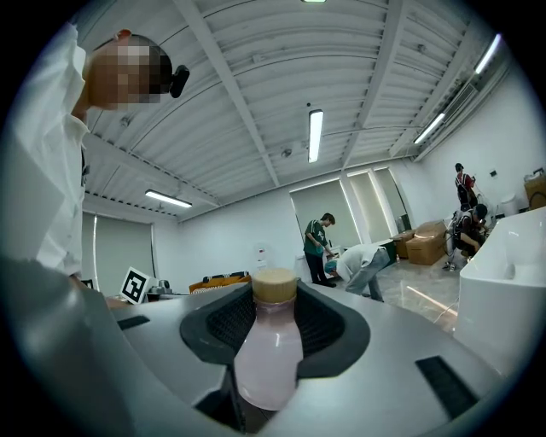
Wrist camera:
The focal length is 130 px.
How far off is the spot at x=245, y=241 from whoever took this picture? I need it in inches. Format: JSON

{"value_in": 142.8}

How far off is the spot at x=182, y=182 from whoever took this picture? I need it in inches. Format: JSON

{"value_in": 96.6}

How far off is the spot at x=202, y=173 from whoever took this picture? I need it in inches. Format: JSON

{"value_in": 95.8}

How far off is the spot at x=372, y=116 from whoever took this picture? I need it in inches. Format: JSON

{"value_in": 66.7}

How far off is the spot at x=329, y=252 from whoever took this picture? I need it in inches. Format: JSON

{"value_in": 101.3}

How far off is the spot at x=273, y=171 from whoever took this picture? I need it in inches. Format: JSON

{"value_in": 110.1}

